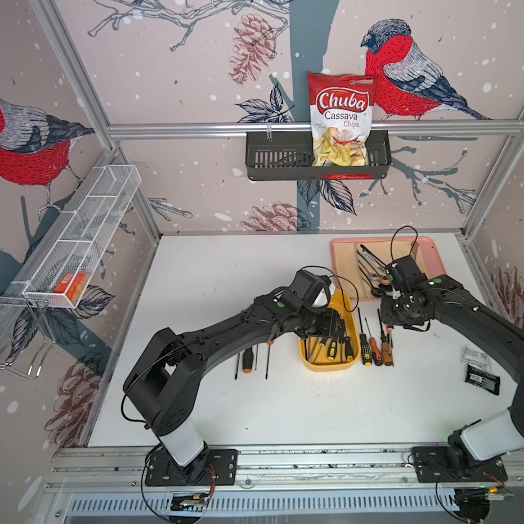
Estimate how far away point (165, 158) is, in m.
1.04
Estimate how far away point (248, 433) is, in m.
0.81
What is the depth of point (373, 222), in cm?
125.4
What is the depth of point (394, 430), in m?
0.81
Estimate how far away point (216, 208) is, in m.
1.20
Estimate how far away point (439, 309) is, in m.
0.59
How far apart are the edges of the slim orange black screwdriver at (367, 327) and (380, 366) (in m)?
0.12
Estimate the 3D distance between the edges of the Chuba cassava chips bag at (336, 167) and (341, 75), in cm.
23.2
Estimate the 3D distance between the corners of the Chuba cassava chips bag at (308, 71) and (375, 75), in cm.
17.3
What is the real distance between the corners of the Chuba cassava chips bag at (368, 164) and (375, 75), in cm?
22.0
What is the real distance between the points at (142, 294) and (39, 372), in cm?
46.4
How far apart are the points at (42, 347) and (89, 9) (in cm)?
75.3
